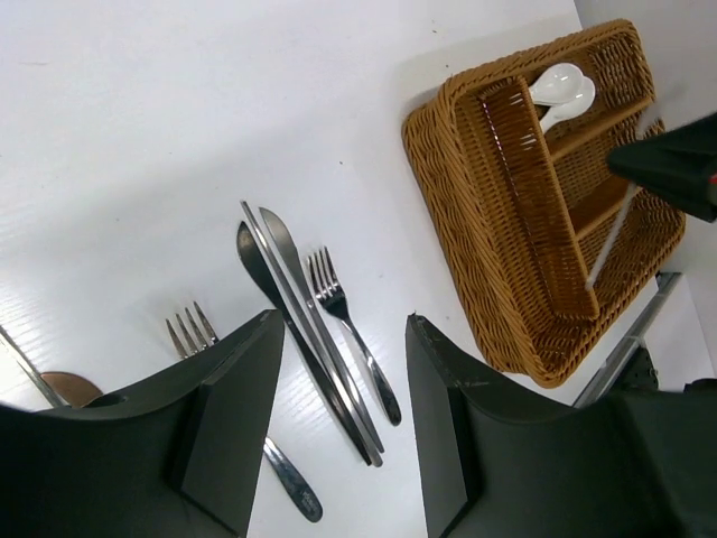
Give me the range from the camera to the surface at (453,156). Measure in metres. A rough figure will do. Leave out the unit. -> 0.34
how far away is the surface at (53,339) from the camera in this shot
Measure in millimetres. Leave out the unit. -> 242
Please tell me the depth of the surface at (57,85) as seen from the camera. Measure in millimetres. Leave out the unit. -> 250
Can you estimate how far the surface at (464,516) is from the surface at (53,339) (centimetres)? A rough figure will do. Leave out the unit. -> 25
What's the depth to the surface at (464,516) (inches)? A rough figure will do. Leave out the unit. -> 3
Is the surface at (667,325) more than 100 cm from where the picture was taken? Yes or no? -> No.
